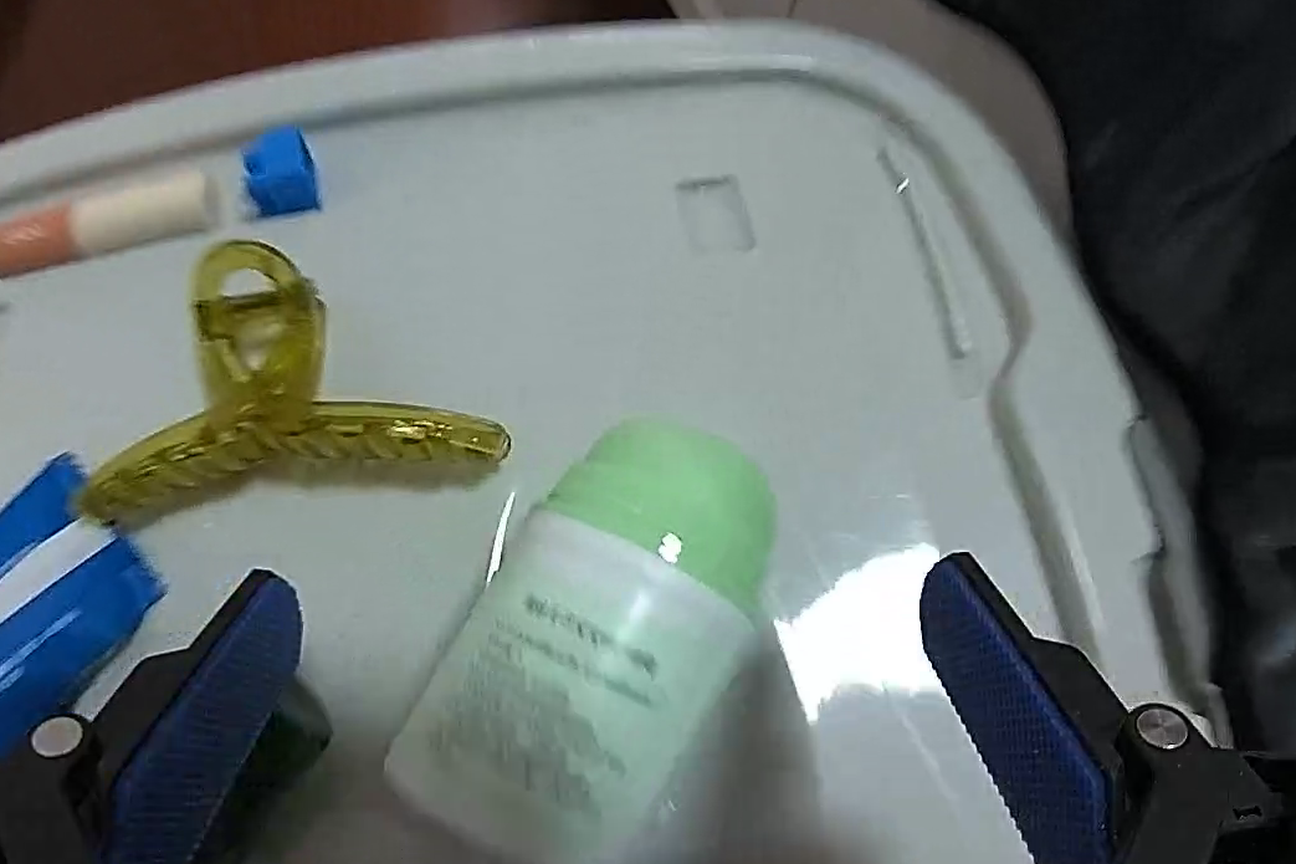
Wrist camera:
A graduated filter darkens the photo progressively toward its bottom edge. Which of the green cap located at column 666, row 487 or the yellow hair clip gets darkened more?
the green cap
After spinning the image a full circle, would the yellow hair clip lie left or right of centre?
left
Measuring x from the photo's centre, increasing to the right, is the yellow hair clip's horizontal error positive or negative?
negative
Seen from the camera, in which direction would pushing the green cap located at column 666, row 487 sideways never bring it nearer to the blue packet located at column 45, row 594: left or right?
right
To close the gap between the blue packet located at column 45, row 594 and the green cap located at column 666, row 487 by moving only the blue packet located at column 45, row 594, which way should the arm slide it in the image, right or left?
right
